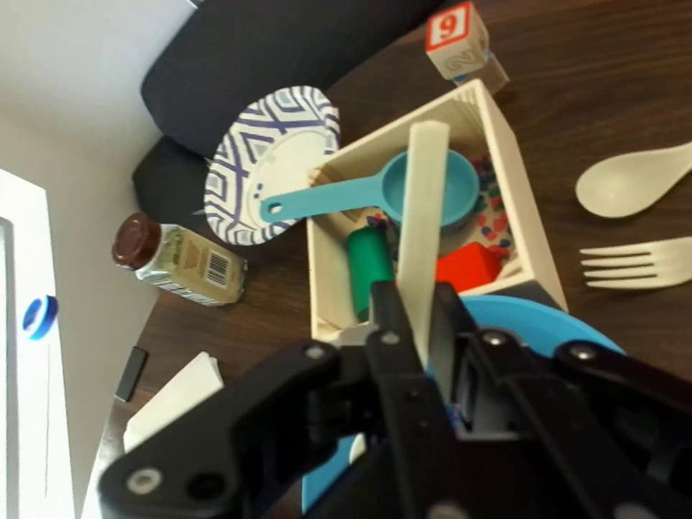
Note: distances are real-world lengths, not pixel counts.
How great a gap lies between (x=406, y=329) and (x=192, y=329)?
37.5cm

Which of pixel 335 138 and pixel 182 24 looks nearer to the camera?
pixel 335 138

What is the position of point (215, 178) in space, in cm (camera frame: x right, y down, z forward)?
(-12.0, -7.5, 48.0)

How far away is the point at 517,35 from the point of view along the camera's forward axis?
38.7 cm

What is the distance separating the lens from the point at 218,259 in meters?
0.43

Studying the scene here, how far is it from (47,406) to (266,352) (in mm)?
739

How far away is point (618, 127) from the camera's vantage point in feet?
1.05

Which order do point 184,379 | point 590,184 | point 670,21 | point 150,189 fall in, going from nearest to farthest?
point 590,184, point 670,21, point 184,379, point 150,189

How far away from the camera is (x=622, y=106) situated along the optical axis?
1.063ft

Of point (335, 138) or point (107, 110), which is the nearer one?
point (335, 138)

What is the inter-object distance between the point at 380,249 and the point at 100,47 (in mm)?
1290

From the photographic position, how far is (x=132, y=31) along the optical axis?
4.394 ft

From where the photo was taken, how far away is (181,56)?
1.32m

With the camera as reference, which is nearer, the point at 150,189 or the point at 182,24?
the point at 182,24

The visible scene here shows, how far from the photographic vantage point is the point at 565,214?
0.32 m

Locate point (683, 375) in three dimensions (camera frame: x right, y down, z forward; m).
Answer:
(0.158, 0.054, 0.259)

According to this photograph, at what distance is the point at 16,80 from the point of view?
1290 millimetres

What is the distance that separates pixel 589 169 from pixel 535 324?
0.11m

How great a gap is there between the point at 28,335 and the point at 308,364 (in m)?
1.10

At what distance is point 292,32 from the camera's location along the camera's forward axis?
1.26 metres

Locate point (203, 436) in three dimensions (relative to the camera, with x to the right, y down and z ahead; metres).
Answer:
(-0.025, 0.031, 0.092)

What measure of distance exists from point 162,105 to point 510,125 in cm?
116.3

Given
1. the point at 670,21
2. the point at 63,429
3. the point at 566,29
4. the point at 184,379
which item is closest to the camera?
the point at 670,21
